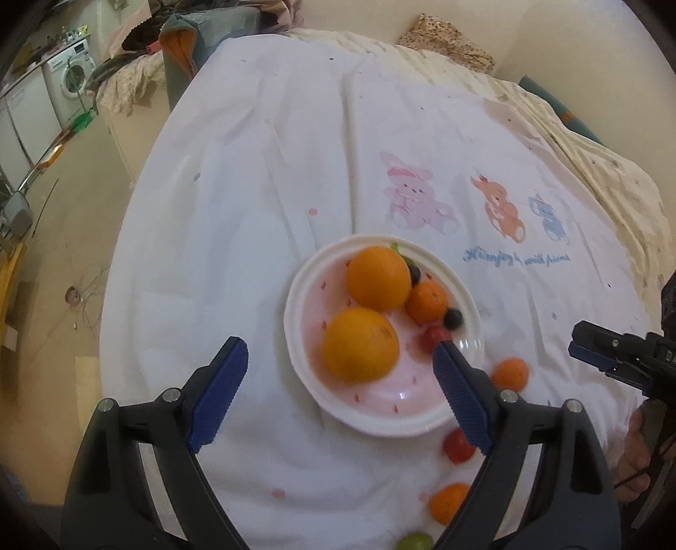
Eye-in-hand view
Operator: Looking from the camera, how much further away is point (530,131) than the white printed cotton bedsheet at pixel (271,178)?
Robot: Looks like 27.8 cm.
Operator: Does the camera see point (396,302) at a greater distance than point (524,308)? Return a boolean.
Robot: false
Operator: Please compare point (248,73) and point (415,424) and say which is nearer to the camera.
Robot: Point (415,424) is nearer the lens.
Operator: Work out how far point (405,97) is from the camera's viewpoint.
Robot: It's about 50.7 cm away.
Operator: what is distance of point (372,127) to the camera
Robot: It's about 39.9 cm away.
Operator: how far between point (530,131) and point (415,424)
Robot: Estimated: 87.8 cm.
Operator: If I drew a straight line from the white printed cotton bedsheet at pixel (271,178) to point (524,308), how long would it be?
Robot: Around 36.8 cm, point to point.
